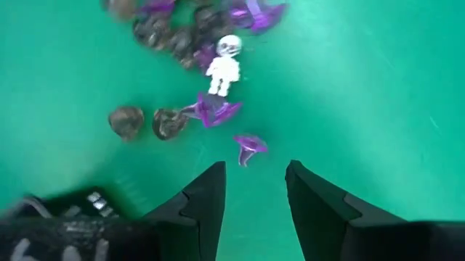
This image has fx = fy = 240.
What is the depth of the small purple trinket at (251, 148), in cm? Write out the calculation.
Real size ≈ 1.9 cm
Edge pixels: (239, 151), (266, 145)
Apparent size = sqrt((266 - 239)^2 + (151 - 145)^2) = 28 px
Distance = focal length * real size / apparent size = 240 * 1.9 / 28 = 16.3 cm
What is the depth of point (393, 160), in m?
0.142
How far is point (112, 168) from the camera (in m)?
0.175
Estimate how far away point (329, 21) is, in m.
0.133
